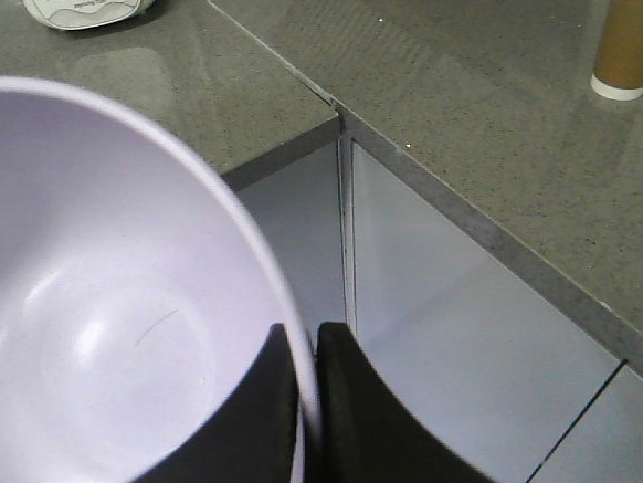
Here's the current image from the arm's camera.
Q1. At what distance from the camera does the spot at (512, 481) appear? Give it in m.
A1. 0.845 m

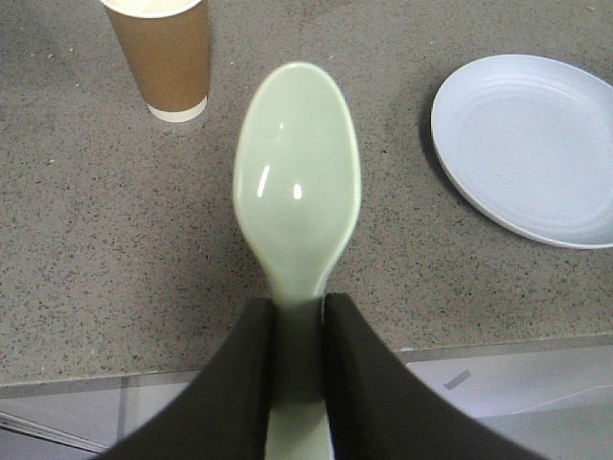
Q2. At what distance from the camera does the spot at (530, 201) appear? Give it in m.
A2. 0.426 m

